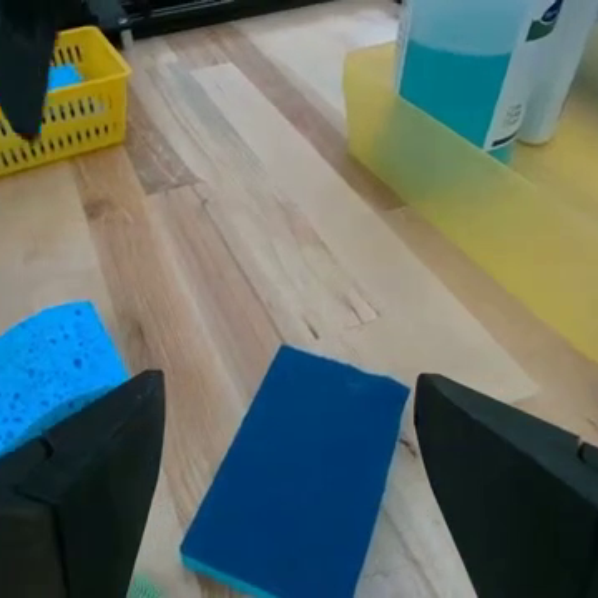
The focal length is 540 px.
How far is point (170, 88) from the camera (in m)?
0.492
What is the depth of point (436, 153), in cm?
30.4
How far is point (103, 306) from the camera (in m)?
0.304
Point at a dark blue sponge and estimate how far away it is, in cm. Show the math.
Pixel: (279, 532)
Edge pixels: (225, 456), (377, 504)
Span in the image = sqrt((377 - 225)^2 + (504 - 456)^2) = 159 px
Real span: about 6.2 cm
Depth = focal length * real span / span in the image = 540 * 6.2 / 159 = 21.1 cm
